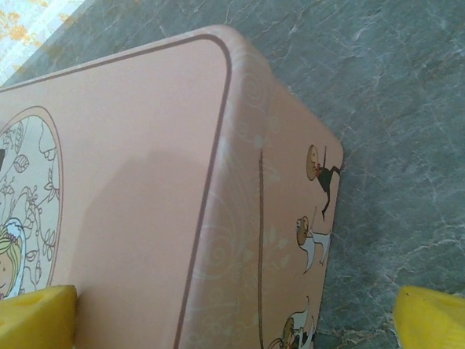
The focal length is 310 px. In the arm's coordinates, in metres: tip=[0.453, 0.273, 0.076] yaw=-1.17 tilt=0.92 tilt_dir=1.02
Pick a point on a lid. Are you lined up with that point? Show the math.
Lid: at (126, 204)
Spot straight below the gripper: (240, 301)
Error right in the picture ≈ -0.019 m
Error up in the picture ≈ 0.027 m
Picture right, in the arm's axes = (cos(yaw), sin(yaw)) = (cos(-1.17), sin(-1.17)) = (0.390, -0.921)
Picture up, in the arm's axes = (-sin(yaw), cos(yaw)) = (0.921, 0.390)
Move = error right * picture right + error up * picture up = -0.019 * (0.390, -0.921) + 0.027 * (0.921, 0.390) = (0.017, 0.028) m
New position = tip + move = (0.453, 0.273) + (0.017, 0.028) = (0.470, 0.301) m
Length of the move = sqrt(0.017^2 + 0.028^2) = 0.033 m
Lined up (within 0.02 m)? 0.033 >= 0.02, so no
